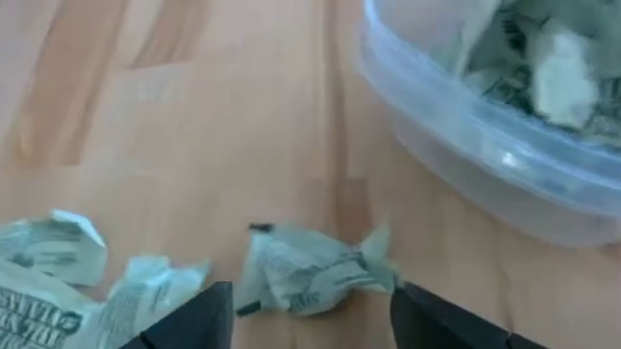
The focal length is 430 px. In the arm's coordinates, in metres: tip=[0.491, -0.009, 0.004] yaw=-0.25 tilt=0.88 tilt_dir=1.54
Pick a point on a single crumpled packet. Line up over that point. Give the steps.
Single crumpled packet: pixel (310, 271)
Going straight down, the gripper lands at: (325, 312)
Offset right in the picture ≈ -0.002 m
Offset up in the picture ≈ 0.009 m
Picture right, in the arm's axes = (cos(yaw), sin(yaw)) = (cos(-0.25), sin(-0.25)) = (0.969, -0.247)
Picture up, in the arm's axes = (-sin(yaw), cos(yaw)) = (0.247, 0.969)
Move = offset right × picture right + offset up × picture up = -0.002 × (0.969, -0.247) + 0.009 × (0.247, 0.969) = (0.000, 0.009) m
Target = tip + move = (0.491, -0.009) + (0.000, 0.009) = (0.491, 0.000) m
Length of the move = √(0.000² + 0.009²) = 0.009 m
Already lined up (within 0.02 m)? 0.009 < 0.02, so yes
